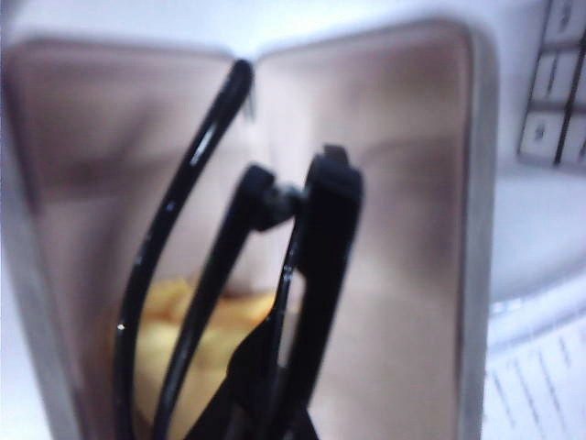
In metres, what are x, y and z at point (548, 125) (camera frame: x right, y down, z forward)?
(0.081, -0.030, 0.135)

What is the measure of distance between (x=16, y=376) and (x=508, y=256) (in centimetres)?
18.0

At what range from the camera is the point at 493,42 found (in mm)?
139

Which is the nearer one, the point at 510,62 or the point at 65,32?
the point at 65,32

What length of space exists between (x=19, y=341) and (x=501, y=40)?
18.5 cm

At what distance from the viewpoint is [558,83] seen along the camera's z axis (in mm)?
131

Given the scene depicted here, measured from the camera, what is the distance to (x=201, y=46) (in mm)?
122

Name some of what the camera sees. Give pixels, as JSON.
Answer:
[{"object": "glasses", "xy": [331, 229]}]

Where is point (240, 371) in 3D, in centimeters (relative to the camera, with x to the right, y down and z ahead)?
(-1.4, 3.7, 10.0)

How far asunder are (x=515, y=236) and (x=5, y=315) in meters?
0.179

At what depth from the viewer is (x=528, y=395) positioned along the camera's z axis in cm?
17.2

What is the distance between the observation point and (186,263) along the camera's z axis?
0.128 m

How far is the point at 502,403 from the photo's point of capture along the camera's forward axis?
17.0 centimetres

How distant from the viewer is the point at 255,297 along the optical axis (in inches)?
5.43

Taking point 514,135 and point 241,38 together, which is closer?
point 241,38

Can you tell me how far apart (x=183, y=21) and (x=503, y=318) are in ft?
0.509

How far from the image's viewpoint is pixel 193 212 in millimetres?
125

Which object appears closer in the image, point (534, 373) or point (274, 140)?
point (274, 140)
